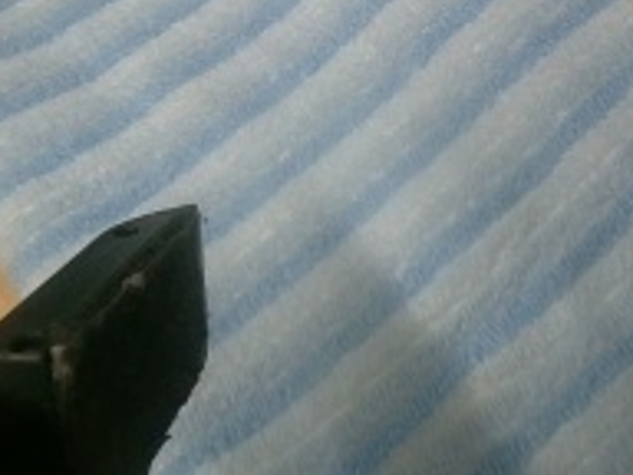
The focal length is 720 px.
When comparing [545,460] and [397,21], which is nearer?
[545,460]

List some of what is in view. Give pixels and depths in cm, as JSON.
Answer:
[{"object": "striped cloth", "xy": [423, 189], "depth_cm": 16.3}]

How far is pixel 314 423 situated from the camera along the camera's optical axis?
0.486 feet

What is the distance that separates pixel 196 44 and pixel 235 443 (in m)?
0.106

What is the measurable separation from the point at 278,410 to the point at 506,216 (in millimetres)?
64

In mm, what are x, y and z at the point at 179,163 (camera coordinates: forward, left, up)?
(181, 33, 18)

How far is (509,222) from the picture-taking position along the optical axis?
6.05 inches

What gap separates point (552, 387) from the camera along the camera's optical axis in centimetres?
13.8

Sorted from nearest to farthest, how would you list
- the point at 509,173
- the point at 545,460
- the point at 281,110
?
1. the point at 545,460
2. the point at 509,173
3. the point at 281,110

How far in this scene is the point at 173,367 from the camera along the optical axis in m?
0.092

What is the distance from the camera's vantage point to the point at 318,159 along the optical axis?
0.569 feet

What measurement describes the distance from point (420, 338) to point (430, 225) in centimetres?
2.6

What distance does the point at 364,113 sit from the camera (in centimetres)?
17.6

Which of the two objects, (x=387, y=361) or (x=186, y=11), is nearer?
(x=387, y=361)

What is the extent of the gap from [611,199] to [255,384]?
8.6 centimetres

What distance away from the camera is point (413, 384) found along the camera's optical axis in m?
0.145

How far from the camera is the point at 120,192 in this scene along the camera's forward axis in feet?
0.582

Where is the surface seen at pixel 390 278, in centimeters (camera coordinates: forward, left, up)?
(15.7, -1.7, -0.9)
